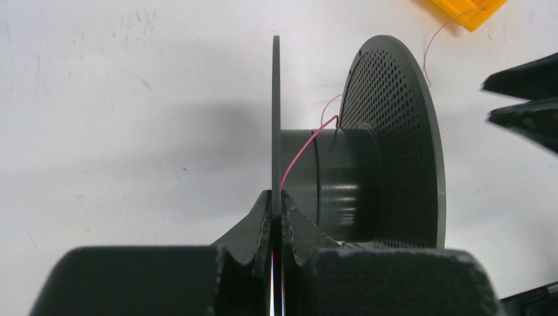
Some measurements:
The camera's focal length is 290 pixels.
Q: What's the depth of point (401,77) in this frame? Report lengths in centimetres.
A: 14.8 cm.
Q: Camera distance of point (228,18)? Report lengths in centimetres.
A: 39.2 cm.
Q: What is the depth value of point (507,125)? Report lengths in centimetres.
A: 22.0 cm.
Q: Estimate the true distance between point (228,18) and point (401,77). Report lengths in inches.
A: 12.6 in.
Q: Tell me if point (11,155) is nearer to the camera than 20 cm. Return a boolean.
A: False
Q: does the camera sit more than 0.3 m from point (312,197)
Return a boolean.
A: False
